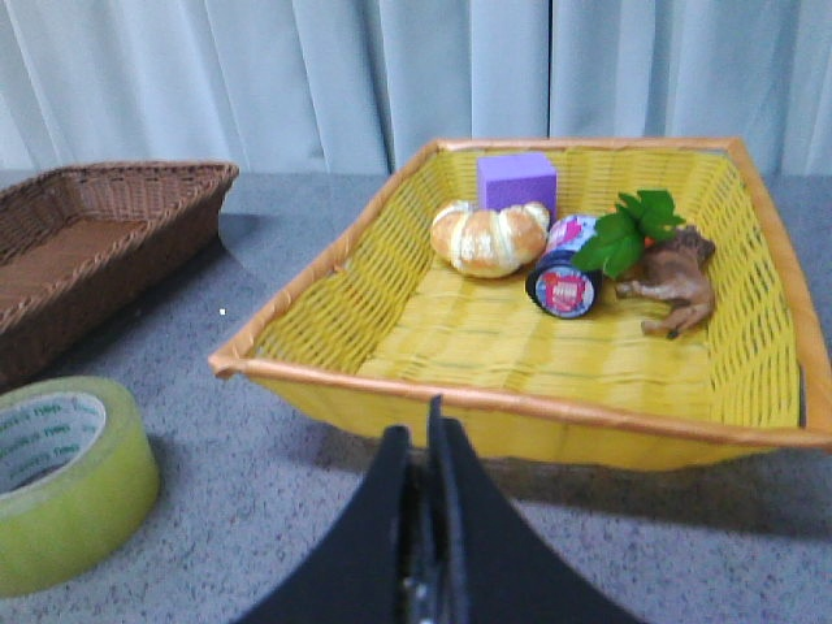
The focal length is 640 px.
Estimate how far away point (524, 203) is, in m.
0.536
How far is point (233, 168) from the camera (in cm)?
64.2
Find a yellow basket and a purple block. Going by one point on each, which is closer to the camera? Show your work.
Yellow basket: at (380, 328), depth ≈ 46.1 cm
Purple block: at (512, 178), depth ≈ 53.0 cm
Comparison: 46.1 < 53.0
Closer to the camera: yellow basket
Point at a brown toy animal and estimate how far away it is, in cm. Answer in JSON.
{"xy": [671, 263], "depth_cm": 44.9}
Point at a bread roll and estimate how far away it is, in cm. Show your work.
Location: (486, 243)
Opposite edges: (430, 238), (545, 240)
Size in the image = √((545 - 430)² + (240 - 238)²) = 115 px
Actual size ≈ 9.2 cm
Depth = focal length · actual size / size in the image = 640 · 9.2 / 115 = 51.2 cm
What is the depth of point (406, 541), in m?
0.081
